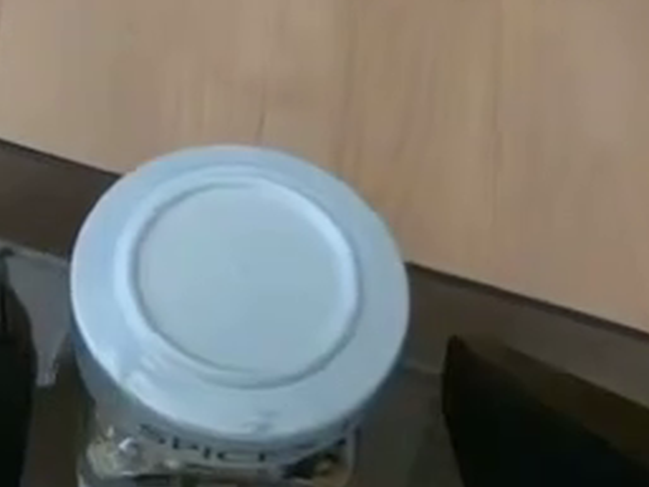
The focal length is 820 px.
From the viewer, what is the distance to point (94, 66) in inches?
8.72

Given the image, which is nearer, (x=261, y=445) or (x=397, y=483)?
(x=261, y=445)

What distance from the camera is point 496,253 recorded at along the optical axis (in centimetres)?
24.2

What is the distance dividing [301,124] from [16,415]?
15.5 centimetres

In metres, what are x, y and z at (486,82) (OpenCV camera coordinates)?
(0.045, -0.047, 0.250)

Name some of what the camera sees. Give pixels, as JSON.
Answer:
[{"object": "smoky grey bin", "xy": [541, 336]}]

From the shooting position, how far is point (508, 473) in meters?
0.096

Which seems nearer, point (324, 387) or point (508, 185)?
point (324, 387)

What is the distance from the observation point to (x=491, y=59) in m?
0.252

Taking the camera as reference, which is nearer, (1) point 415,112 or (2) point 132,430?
(2) point 132,430

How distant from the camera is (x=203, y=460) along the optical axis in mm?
100

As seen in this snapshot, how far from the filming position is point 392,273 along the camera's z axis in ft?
0.320

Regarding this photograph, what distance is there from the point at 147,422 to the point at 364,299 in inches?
1.13

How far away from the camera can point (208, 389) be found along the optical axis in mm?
91

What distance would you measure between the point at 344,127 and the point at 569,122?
0.066m

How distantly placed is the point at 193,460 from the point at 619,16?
0.214 m

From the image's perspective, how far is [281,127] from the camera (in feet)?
0.763

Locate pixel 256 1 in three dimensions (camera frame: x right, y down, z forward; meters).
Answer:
(-0.020, -0.070, 0.237)
